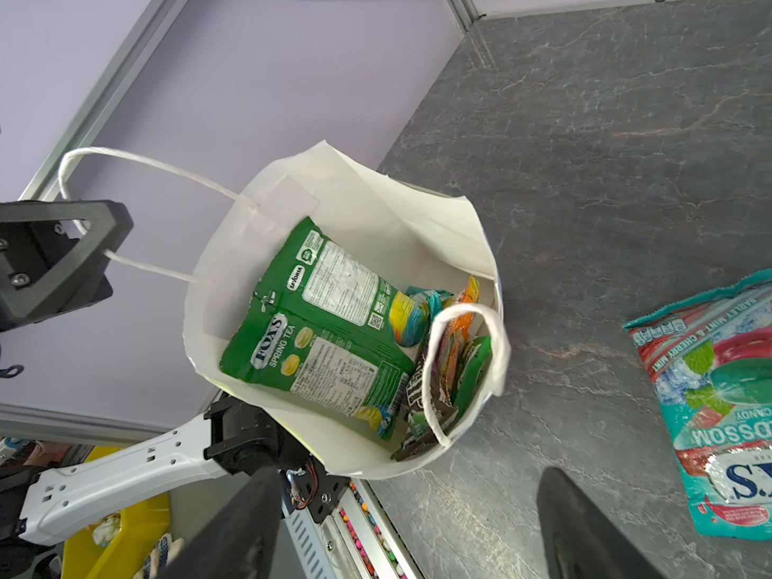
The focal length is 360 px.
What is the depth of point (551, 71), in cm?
54.1
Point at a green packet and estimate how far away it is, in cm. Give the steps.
Pixel: (323, 343)
Endpoints: (254, 290), (413, 356)
Size in the image = sqrt((413 - 254)**2 + (356 - 290)**2) = 172 px
Real size ~ 14.9 cm
Depth = focal length * real size / size in the image = 360 * 14.9 / 172 = 31.2 cm
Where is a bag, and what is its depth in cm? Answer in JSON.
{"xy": [389, 228], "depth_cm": 33.5}
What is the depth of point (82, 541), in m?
0.681
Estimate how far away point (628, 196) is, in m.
0.399
